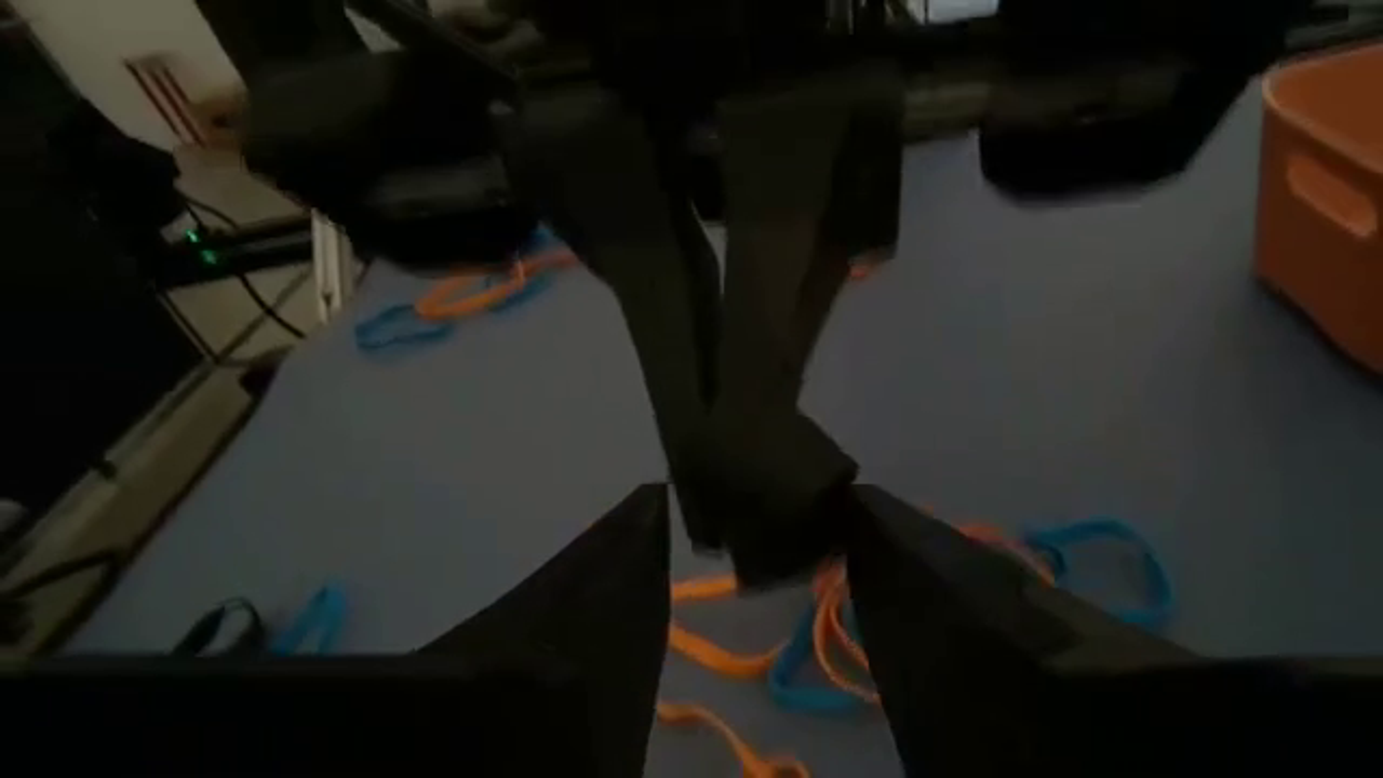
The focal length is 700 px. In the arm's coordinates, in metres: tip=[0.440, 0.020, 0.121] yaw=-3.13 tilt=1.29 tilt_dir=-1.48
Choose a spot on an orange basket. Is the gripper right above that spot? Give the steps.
Orange basket: pixel (1304, 180)
Spot straight below the gripper: (765, 511)
Offset right in the image ≈ 0.203 m
Offset up in the image ≈ 0.177 m
Image right, in the arm's axes = (cos(yaw), sin(yaw)) = (cos(-3.13), sin(-3.13)) = (-1.000, -0.012)
Image up, in the arm's axes = (-sin(yaw), cos(yaw)) = (0.012, -1.000)
Move = offset right × image right + offset up × image up = 0.203 × (-1.000, -0.012) + 0.177 × (0.012, -1.000) = (-0.201, -0.179) m
New position = tip + move = (0.440, 0.020) + (-0.201, -0.179) = (0.239, -0.159) m
Distance to move = √((-0.201)² + (-0.179)²) = 0.269 m
Lined up (within 0.02 m)? 0.269 ≥ 0.02, so no
